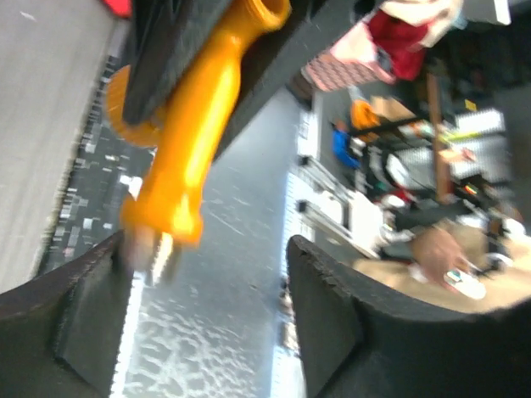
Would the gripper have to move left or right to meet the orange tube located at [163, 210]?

Left

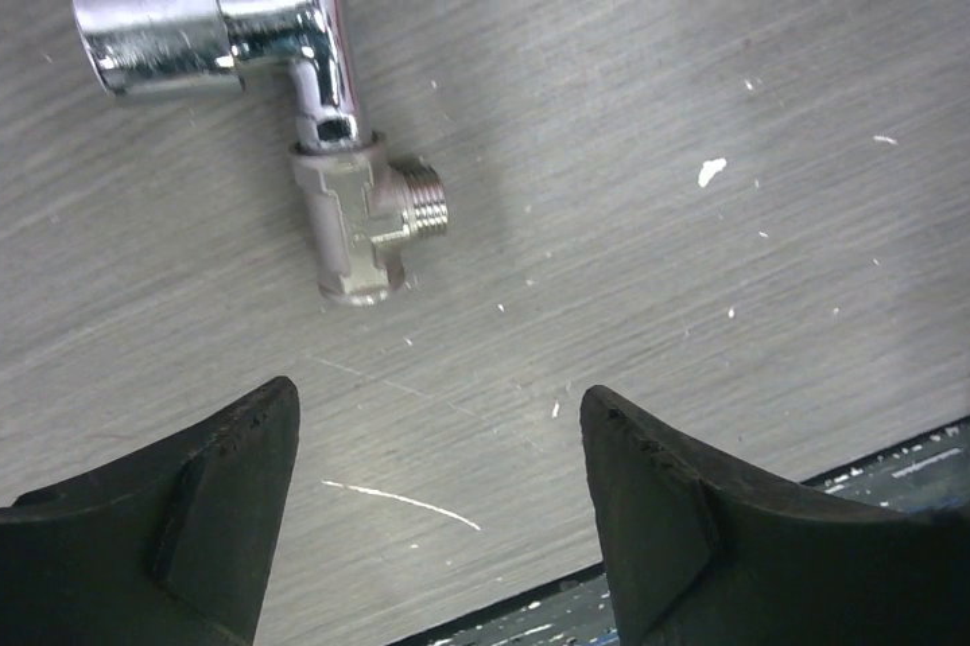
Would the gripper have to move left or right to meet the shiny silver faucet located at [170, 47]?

Left

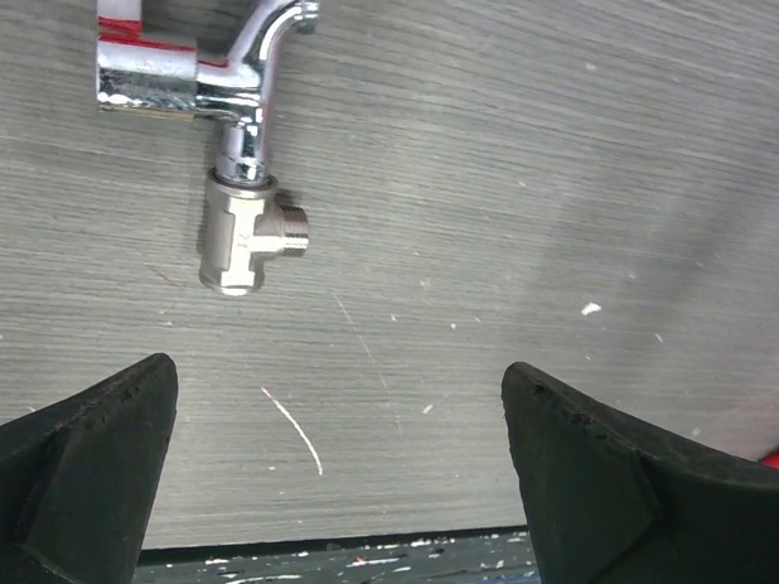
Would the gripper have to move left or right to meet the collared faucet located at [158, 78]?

Left

